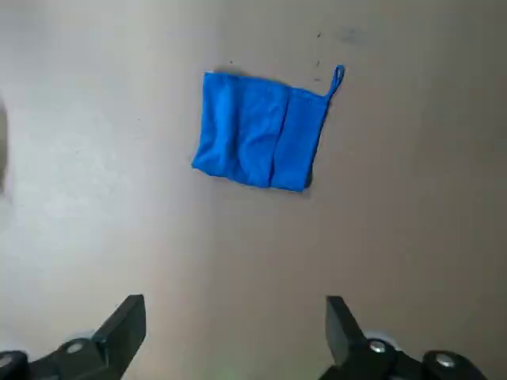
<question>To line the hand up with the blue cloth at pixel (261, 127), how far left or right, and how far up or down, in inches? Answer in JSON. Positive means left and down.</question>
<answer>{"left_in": -0.7, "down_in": -4.4}</answer>
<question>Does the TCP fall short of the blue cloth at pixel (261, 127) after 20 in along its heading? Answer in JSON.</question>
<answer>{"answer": false}</answer>
